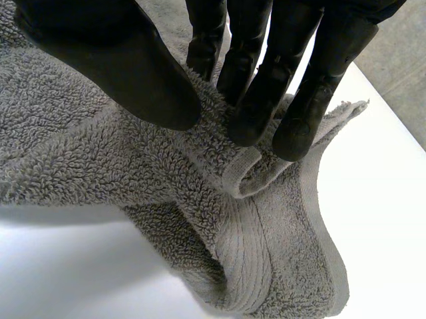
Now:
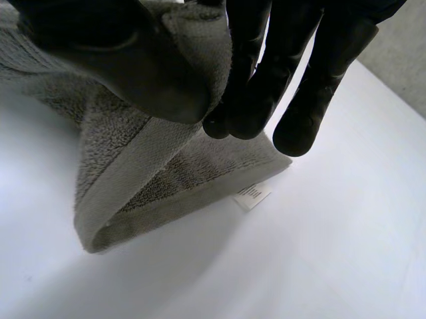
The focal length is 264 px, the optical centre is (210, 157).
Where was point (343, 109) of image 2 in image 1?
out of view
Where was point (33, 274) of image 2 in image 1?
out of view
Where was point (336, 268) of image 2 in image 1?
out of view
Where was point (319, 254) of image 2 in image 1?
out of view
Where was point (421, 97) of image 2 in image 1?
out of view
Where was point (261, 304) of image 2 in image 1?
out of view
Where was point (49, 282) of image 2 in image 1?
out of view
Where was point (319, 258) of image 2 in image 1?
out of view
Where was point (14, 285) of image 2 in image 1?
out of view
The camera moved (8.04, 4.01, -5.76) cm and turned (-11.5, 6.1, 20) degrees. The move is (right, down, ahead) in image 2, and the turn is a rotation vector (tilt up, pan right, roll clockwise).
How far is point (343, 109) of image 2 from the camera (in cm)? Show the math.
Same point in image 1: out of view, so can't triangulate
Depth ≈ 44.7 cm
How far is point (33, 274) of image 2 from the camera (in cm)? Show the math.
Same point in image 1: out of view, so can't triangulate
Depth ≈ 17.4 cm
